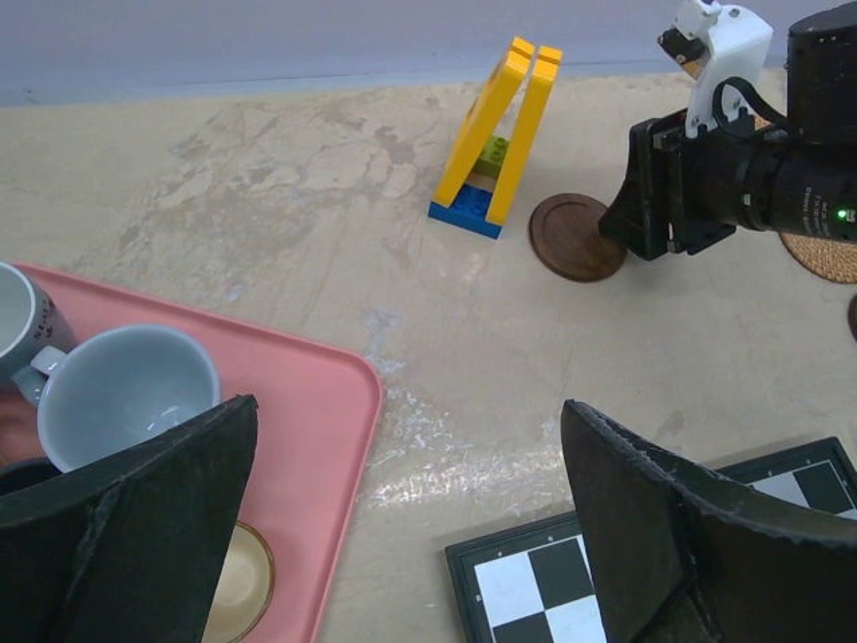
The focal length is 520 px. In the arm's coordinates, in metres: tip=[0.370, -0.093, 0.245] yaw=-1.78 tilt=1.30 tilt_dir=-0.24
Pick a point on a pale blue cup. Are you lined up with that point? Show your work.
Pale blue cup: at (131, 382)
Where the gripper would land, going straight down: (384, 510)
Error right in the image ≈ -0.152 m
Error up in the image ≈ 0.062 m
Image right, in the arm's axes = (cos(yaw), sin(yaw)) = (cos(-1.78), sin(-1.78)) = (-0.208, -0.978)
Image up, in the arm's axes = (-sin(yaw), cos(yaw)) = (0.978, -0.208)
Move = error right · image right + error up · image up = -0.152 · (-0.208, -0.978) + 0.062 · (0.978, -0.208) = (0.092, 0.136) m
New position = tip + move = (0.370, -0.093) + (0.092, 0.136) = (0.462, 0.043) m
Distance to move = √(0.092² + 0.136²) = 0.164 m
Lined up (within 0.02 m)? 0.164 ≥ 0.02, so no
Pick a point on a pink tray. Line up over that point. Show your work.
Pink tray: at (319, 394)
Where the gripper would land, going straight down: (384, 510)
Error right in the image ≈ -0.050 m
Error up in the image ≈ 0.078 m
Image right, in the arm's axes = (cos(yaw), sin(yaw)) = (cos(-1.78), sin(-1.78)) = (-0.208, -0.978)
Image up, in the arm's axes = (-sin(yaw), cos(yaw)) = (0.978, -0.208)
Move = error right · image right + error up · image up = -0.050 · (-0.208, -0.978) + 0.078 · (0.978, -0.208) = (0.087, 0.033) m
New position = tip + move = (0.370, -0.093) + (0.087, 0.033) = (0.457, -0.060) m
Distance to move = √(0.087² + 0.033²) = 0.093 m
Lined up before the move (within 0.02 m)? 0.093 ≥ 0.02, so no
